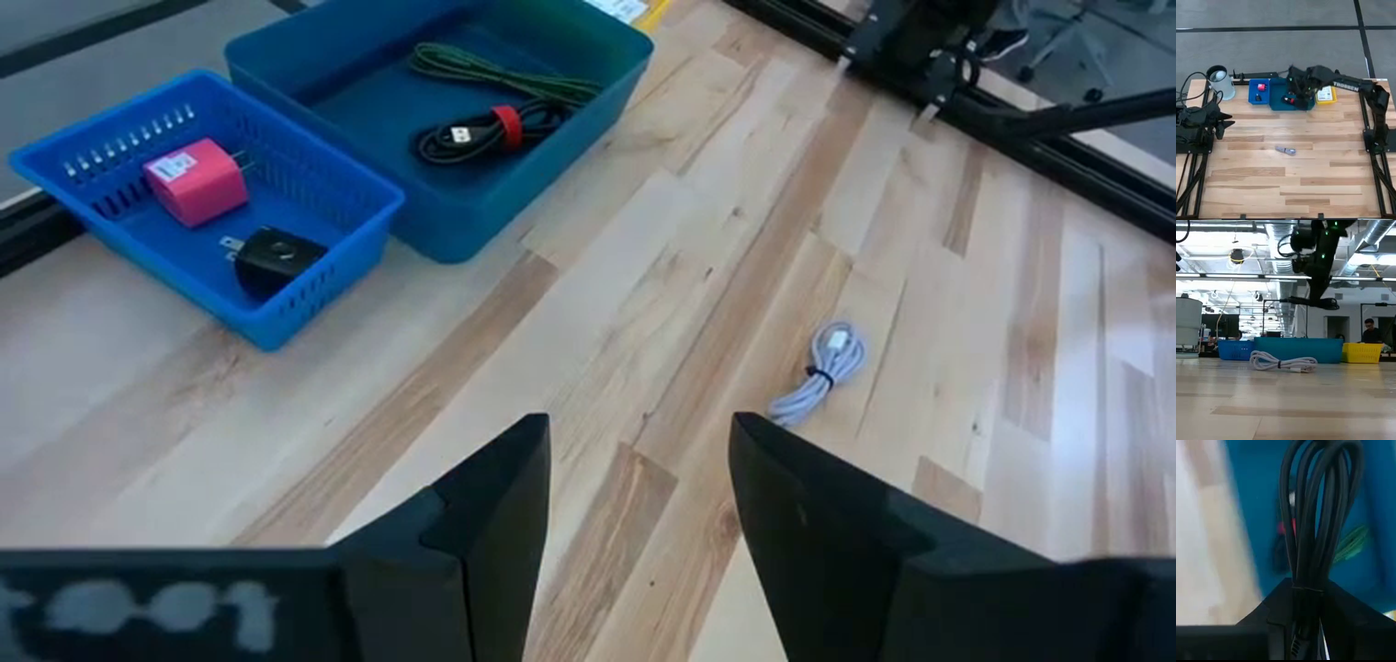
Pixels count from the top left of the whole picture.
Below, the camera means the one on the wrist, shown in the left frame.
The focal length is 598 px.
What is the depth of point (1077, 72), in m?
2.839
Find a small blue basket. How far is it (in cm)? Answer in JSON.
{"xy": [331, 277], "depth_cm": 31.5}
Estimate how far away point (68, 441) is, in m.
0.274
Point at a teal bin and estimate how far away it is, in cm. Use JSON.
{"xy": [550, 156], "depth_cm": 39.3}
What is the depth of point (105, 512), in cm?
26.3
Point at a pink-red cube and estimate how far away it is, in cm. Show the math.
Position in the image: (193, 181)
Endpoints: (161, 201), (237, 163)
Apparent size = √((237 − 161)² + (201 − 163)²) = 85 px
Real size ≈ 4.5 cm
Depth = focal length × real size ÷ apparent size = 598 × 4.5 ÷ 85 = 31.7 cm
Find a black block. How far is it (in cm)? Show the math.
Position in the image: (276, 258)
Endpoints: (238, 284), (299, 236)
Apparent size = √((299 − 238)² + (284 − 236)²) = 78 px
Real size ≈ 4.1 cm
Depth = focal length × real size ÷ apparent size = 598 × 4.1 ÷ 78 = 31.4 cm
